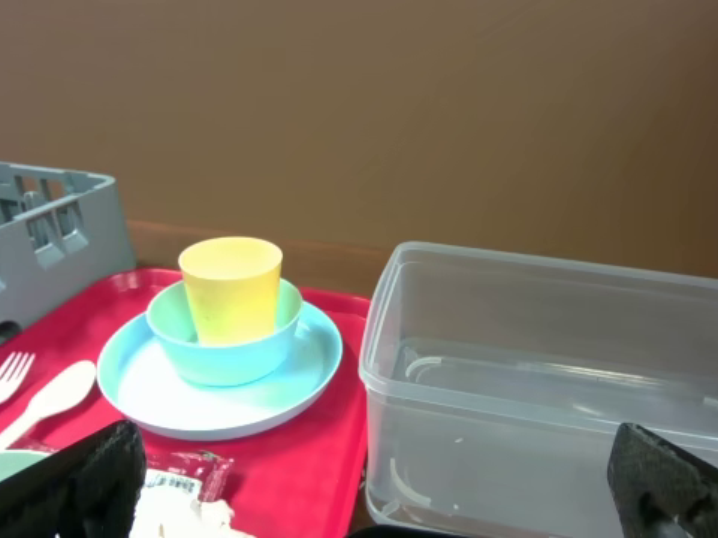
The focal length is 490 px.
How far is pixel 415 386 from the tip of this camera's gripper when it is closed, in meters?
0.147

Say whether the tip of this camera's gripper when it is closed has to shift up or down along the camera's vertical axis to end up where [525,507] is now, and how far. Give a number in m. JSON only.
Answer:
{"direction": "down", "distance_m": 0.095}

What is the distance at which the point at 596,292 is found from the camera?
37.1cm

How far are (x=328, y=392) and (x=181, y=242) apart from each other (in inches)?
13.30

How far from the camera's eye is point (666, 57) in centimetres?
47.8

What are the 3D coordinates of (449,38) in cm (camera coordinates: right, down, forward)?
(9.6, -24.5, 50.9)

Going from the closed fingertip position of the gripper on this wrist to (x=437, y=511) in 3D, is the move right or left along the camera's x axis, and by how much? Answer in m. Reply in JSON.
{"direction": "right", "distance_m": 0.041}

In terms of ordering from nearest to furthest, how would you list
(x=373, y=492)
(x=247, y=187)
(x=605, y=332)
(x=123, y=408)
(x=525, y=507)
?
(x=525, y=507), (x=373, y=492), (x=123, y=408), (x=605, y=332), (x=247, y=187)

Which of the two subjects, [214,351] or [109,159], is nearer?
[214,351]

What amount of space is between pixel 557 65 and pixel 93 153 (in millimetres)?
582

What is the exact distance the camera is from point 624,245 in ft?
1.863

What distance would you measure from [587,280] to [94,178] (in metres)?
0.485

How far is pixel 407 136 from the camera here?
1.845 ft

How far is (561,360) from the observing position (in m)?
0.401

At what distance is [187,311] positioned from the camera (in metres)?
0.399

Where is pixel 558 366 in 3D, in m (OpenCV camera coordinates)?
(0.168, 0.082, 0.402)

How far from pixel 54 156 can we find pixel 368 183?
0.429 metres

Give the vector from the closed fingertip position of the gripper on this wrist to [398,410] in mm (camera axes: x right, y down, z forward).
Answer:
(17, 36, 146)

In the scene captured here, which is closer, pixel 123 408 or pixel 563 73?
pixel 123 408

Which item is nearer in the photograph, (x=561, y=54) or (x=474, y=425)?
(x=474, y=425)

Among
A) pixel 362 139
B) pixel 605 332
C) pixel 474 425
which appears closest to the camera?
pixel 474 425

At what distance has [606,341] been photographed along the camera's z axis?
0.387 metres

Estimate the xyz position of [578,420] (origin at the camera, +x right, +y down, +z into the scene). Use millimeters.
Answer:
(102, 71, 222)

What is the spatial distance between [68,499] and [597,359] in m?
0.404

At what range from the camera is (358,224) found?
0.622 metres

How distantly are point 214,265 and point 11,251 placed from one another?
0.574 ft

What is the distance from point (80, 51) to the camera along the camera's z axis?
0.593 m
